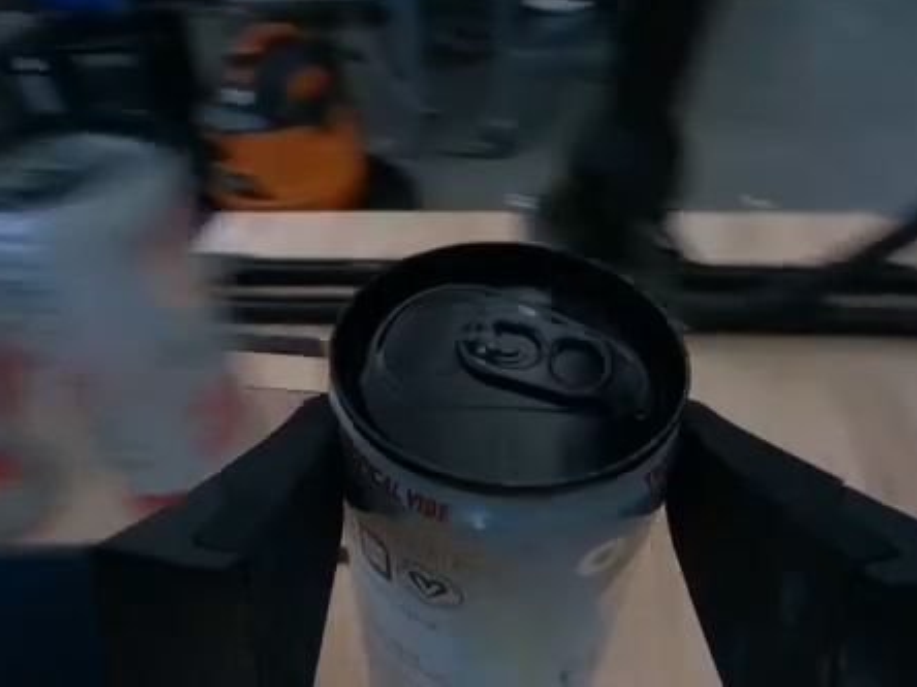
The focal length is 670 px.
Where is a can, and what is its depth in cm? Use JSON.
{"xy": [509, 368], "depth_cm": 10.0}
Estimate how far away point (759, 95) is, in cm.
283.5
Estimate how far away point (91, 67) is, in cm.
252.3
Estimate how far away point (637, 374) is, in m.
0.101
